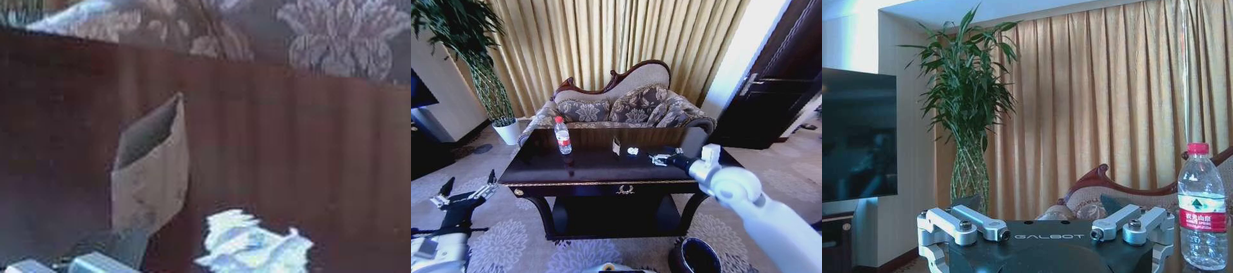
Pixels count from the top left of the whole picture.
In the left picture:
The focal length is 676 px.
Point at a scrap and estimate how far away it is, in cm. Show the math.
Position in the image: (251, 253)
Endpoints: (205, 238), (309, 272)
Span in pixels = √((309 - 205)² + (272 - 238)²) = 109 px
True span ≈ 5.7 cm
Distance from the camera = focal length · true span / span in pixels = 676 · 5.7 / 109 = 35.4 cm
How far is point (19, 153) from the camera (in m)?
0.501
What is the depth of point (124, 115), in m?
0.548
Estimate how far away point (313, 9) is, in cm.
156.9
